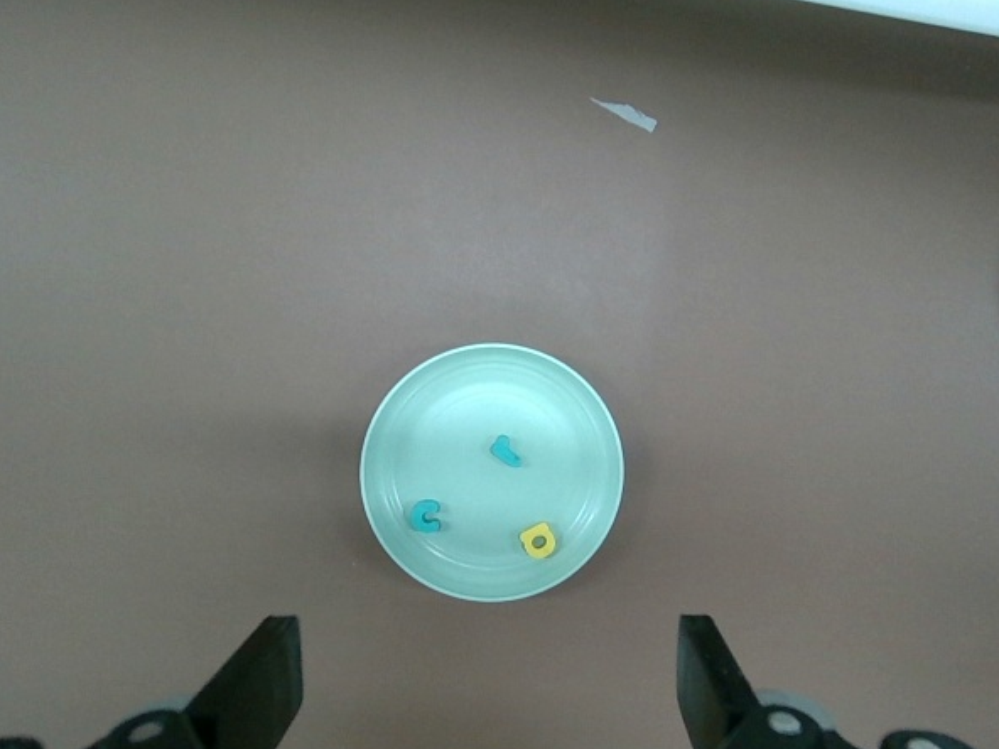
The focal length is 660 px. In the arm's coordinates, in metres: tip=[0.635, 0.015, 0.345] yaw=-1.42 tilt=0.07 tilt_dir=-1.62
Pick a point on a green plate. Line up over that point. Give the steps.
Green plate: at (495, 434)
Where the gripper would land: (489, 418)
Error right in the picture ≈ 0.004 m
Error up in the picture ≈ -0.013 m
Picture right, in the arm's axes = (cos(yaw), sin(yaw)) = (cos(-1.42), sin(-1.42)) = (0.150, -0.989)
Picture up, in the arm's axes = (-sin(yaw), cos(yaw)) = (0.989, 0.150)
Move = error right × picture right + error up × picture up = 0.004 × (0.150, -0.989) + (-0.013) × (0.989, 0.150) = (-0.012, -0.006) m
Target = tip + move = (0.635, 0.015) + (-0.012, -0.006) = (0.623, 0.009) m
Length of the move = √((-0.012)² + (-0.006)²) = 0.013 m
Lined up before the move (within 0.02 m)? 0.013 < 0.02, so yes
